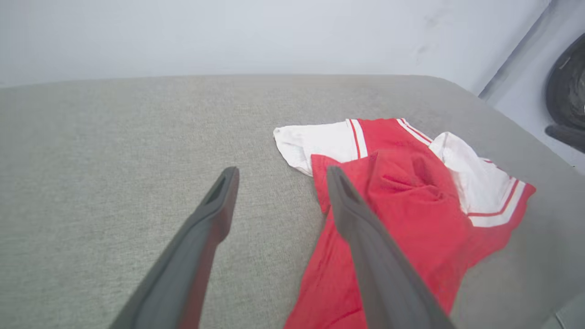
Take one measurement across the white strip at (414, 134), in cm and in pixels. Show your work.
Real size ≈ 6.3 cm
Edges: (396, 119), (428, 145)
Size in pixels = sqrt((428 - 396)^2 + (145 - 119)^2) = 41 px
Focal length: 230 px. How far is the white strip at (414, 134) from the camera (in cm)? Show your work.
Distance from the camera = focal length * real size / size in pixels = 230 * 6.3 / 41 = 35.3 cm
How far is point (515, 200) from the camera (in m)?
0.28
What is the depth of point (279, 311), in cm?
18.4
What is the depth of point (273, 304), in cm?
18.6
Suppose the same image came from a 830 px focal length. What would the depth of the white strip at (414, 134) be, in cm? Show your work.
Distance from the camera = focal length * real size / size in pixels = 830 * 6.3 / 41 = 127.5 cm
